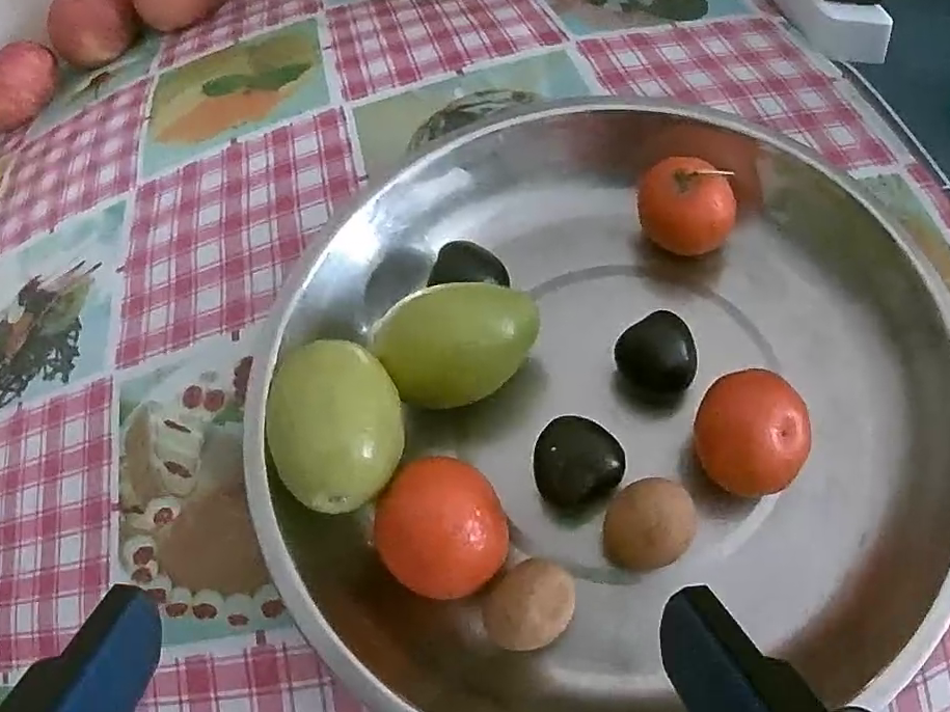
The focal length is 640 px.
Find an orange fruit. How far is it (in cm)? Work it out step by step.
Pixel: (440, 523)
Endpoints: (392, 479), (491, 578)
Span in the image = sqrt((491 - 392)^2 + (578 - 479)^2) = 140 px
Actual span: about 3.7 cm
Distance from the camera = focal length * actual span / span in the image = 640 * 3.7 / 140 = 16.9 cm
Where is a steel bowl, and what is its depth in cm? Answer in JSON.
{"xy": [850, 570], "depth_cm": 15.1}
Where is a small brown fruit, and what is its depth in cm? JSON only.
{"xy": [648, 518], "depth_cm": 16.0}
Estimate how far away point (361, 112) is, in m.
0.29
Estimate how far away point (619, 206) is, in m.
0.23
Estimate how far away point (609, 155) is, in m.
0.22
